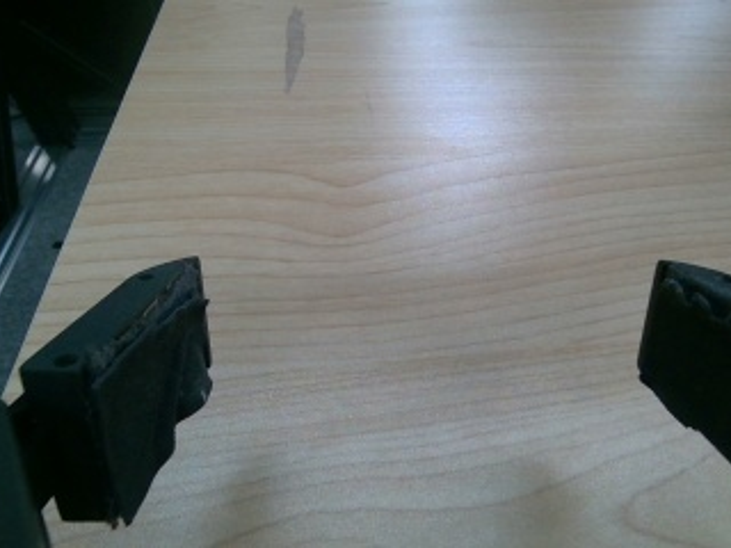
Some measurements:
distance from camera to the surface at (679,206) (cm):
17.2
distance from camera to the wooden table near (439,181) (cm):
18.0
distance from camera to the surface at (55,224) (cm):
108.4
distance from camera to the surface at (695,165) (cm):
18.8
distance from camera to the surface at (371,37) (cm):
25.4
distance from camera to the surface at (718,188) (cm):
17.8
